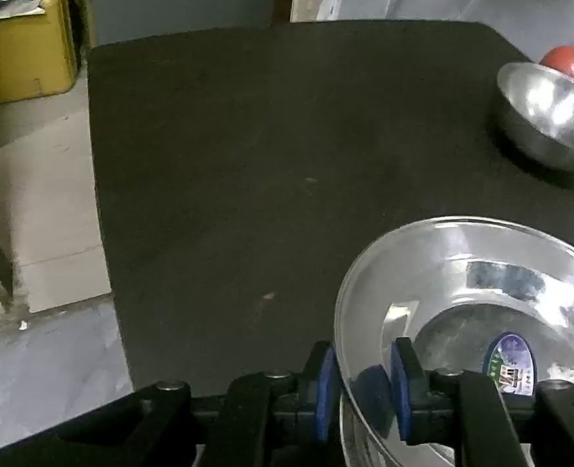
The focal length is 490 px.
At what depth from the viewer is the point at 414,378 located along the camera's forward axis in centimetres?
11.1

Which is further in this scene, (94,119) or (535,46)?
(535,46)

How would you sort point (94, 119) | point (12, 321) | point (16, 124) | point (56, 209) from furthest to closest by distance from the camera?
point (16, 124), point (56, 209), point (12, 321), point (94, 119)

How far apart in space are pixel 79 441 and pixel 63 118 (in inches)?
64.73

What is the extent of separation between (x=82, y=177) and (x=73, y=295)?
1.292 ft

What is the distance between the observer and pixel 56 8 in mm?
1284

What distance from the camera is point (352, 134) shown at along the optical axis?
0.373m

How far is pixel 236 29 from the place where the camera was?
46.4 centimetres

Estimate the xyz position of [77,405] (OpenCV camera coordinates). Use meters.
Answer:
(-0.458, 0.357, 0.936)

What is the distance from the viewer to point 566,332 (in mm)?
193

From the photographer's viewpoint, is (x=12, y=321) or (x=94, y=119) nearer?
(x=94, y=119)

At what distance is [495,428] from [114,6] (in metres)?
1.133

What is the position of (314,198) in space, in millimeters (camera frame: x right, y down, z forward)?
(18, -23, 326)

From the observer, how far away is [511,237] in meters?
0.201

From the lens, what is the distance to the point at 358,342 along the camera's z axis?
0.541ft

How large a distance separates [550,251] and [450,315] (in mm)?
58

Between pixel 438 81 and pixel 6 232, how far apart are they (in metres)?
1.199

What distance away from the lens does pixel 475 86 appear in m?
0.445

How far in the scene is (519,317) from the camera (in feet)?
0.654

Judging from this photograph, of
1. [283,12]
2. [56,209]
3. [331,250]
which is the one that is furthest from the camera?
[56,209]

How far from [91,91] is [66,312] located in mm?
839

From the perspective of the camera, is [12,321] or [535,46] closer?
[535,46]

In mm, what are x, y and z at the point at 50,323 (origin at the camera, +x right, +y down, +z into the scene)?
(-567, 208, 1055)
